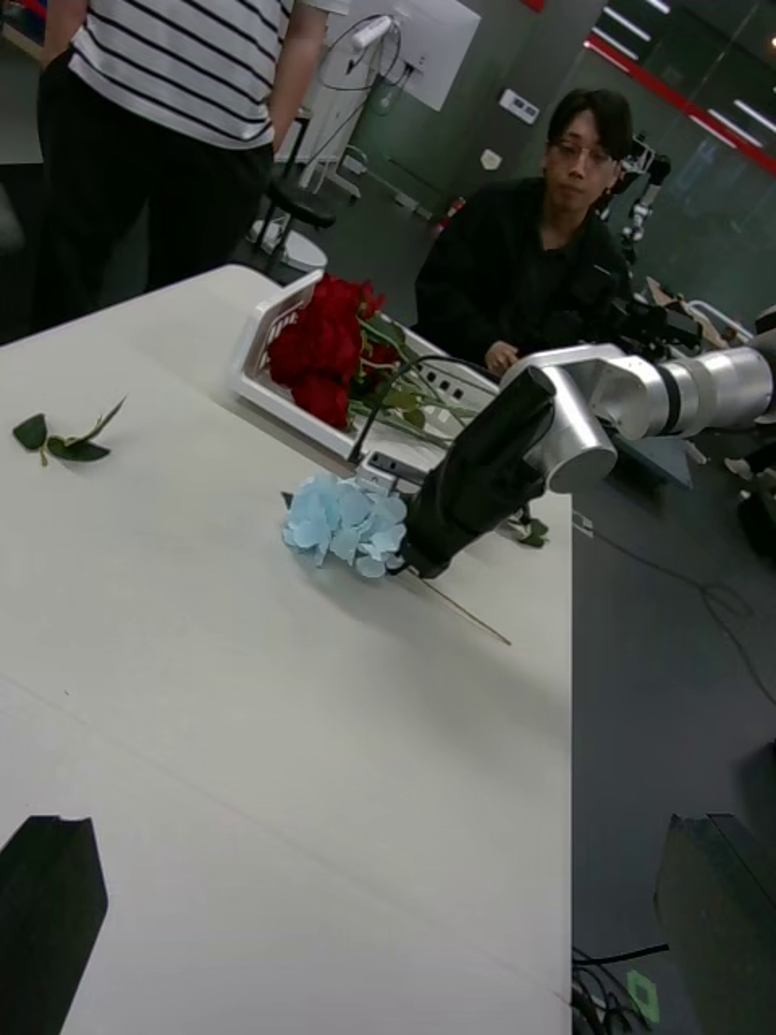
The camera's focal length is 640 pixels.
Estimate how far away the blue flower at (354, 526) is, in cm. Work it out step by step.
Actual span ≈ 12.7 cm
Edges: (290, 511), (403, 538)
Span in the image = sqrt((403 - 290)^2 + (538 - 511)^2) = 116 px
Depth = focal length * actual span / span in the image = 640 * 12.7 / 116 = 70.1 cm
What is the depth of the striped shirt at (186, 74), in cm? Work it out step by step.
Actual span ≈ 33.4 cm
Edges: (78, 74), (274, 74)
Span in the image = 274 - 78 = 196 px
Depth = focal length * actual span / span in the image = 640 * 33.4 / 196 = 109.1 cm
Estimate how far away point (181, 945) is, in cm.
36.7
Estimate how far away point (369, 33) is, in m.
2.777
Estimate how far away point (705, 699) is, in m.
2.316
